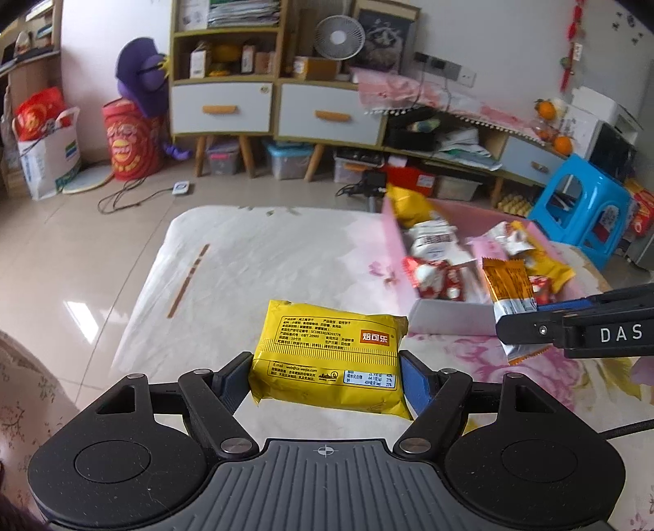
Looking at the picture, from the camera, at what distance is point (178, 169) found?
3.770 ft

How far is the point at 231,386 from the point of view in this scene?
110 mm

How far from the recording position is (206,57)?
795mm

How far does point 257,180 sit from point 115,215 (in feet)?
1.897

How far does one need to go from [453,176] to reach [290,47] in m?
0.848

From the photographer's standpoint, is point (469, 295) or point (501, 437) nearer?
point (501, 437)

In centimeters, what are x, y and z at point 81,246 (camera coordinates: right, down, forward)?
(-82.4, -12.3, 77.7)

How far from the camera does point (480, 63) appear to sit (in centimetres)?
101.3

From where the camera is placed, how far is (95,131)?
1.028 metres

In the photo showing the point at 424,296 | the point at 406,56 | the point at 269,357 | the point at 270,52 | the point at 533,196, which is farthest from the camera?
the point at 533,196

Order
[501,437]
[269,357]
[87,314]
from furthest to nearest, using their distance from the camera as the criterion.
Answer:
[87,314] → [269,357] → [501,437]

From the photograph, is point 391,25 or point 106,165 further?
point 106,165

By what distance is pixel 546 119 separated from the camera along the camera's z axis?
1102 mm

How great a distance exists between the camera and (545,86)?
1.022 m

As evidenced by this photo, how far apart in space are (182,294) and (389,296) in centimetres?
21.4

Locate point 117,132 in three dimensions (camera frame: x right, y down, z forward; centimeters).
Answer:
(-85.4, -61.2, 91.2)

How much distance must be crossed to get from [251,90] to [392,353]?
41.29 inches

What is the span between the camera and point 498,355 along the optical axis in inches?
10.87

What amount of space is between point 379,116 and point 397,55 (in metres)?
0.380

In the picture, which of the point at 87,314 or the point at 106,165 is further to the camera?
the point at 106,165

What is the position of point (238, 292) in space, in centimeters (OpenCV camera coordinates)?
(-8.9, 0.9, 29.5)

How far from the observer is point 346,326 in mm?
138

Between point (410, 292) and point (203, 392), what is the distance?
22.3 centimetres
